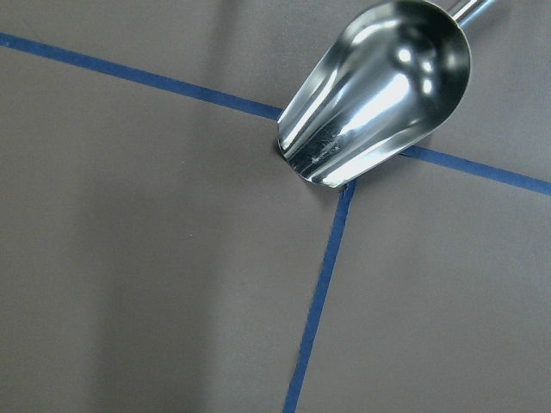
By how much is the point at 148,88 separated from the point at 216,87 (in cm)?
5.4

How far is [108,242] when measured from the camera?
31.9 centimetres

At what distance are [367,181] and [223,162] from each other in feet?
0.387

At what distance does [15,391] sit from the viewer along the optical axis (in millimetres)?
319

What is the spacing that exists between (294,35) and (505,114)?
186 millimetres

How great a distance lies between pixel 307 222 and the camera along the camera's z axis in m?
0.325

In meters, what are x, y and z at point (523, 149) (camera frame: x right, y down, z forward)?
(0.204, -0.046, 0.330)

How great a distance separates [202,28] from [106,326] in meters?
0.251

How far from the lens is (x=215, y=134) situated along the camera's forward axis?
12.57 inches

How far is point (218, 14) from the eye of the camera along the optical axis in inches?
12.44

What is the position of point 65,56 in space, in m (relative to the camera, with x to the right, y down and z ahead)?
(-0.166, -0.117, 0.312)

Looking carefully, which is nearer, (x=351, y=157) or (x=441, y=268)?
(x=351, y=157)

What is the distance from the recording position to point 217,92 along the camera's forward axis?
0.318m

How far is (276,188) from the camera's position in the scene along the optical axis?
0.323 m

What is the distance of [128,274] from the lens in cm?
32.0

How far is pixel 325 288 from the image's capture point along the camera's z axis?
12.88 inches

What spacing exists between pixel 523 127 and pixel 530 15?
0.304 ft

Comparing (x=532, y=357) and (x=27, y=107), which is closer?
(x=27, y=107)

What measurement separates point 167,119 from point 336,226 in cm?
16.1

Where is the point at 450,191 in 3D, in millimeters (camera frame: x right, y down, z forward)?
(144, -11, 328)
